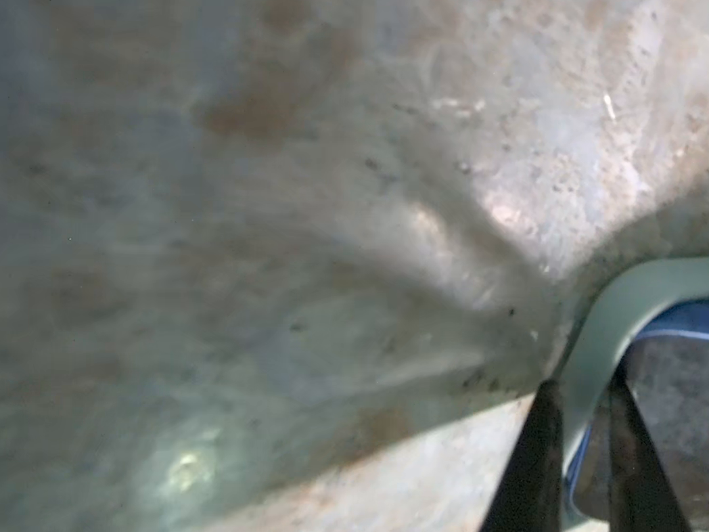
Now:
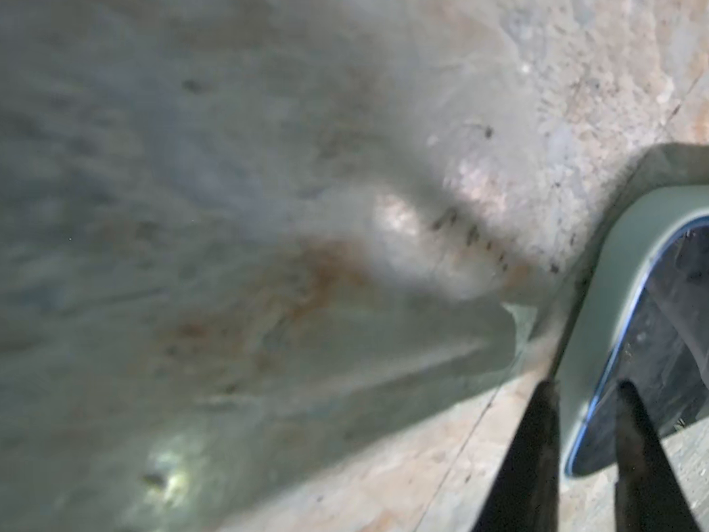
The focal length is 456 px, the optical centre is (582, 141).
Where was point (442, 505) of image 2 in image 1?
out of view
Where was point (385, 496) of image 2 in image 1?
out of view
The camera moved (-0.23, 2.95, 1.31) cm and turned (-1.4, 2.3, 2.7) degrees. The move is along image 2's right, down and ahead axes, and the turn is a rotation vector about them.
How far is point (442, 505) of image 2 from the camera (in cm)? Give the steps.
In image 1: out of view, so can't triangulate
Estimated depth ≈ 10.2 cm
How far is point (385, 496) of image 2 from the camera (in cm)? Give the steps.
In image 1: out of view, so can't triangulate
Estimated depth ≈ 8.9 cm
